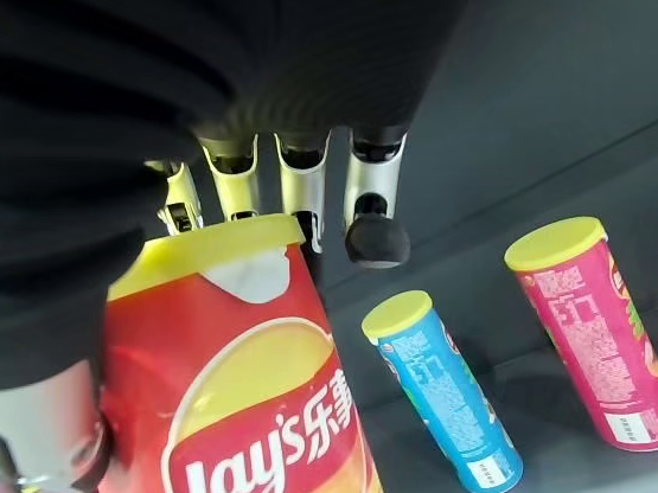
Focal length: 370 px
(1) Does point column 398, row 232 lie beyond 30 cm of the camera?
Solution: no
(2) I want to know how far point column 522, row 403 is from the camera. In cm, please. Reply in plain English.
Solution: Point column 522, row 403 sits 42.8 cm from the camera.
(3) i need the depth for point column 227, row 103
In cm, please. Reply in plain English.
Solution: The camera is separated from point column 227, row 103 by 6.5 cm.
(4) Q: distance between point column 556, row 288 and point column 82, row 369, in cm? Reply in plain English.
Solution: The distance of point column 556, row 288 from point column 82, row 369 is about 30.6 cm.
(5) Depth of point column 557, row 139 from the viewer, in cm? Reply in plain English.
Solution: Measured from the camera, point column 557, row 139 is 42.5 cm away.
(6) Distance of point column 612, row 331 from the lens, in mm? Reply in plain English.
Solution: From the viewpoint of this photo, point column 612, row 331 is 289 mm away.
